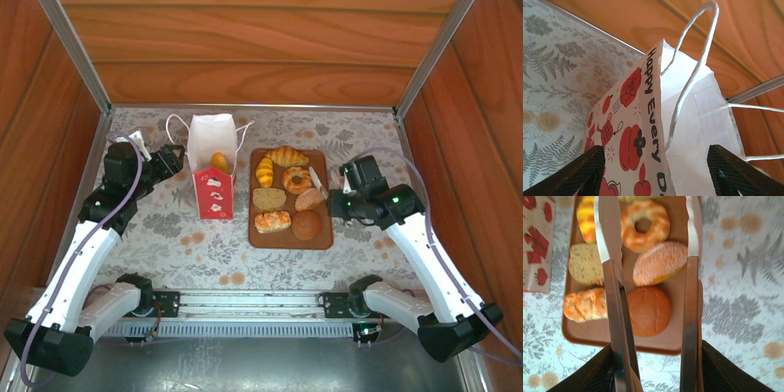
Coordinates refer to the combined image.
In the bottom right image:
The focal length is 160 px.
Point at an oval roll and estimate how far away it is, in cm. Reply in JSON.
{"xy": [659, 263], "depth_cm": 26.6}
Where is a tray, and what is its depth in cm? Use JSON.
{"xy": [661, 349], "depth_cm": 30.7}
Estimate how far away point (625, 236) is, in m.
0.30
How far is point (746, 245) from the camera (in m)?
0.30
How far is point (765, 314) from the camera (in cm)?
28.7
